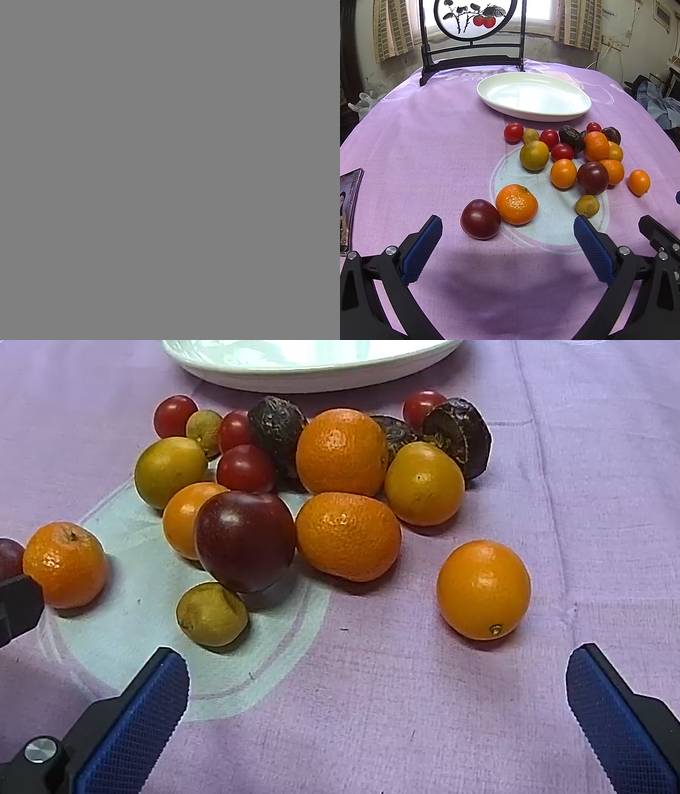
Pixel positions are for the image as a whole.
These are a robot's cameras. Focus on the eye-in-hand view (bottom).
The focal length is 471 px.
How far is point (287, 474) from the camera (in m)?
0.235
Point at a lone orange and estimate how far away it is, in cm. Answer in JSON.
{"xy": [485, 590], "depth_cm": 16.7}
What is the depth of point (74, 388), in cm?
34.4
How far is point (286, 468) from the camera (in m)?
0.230
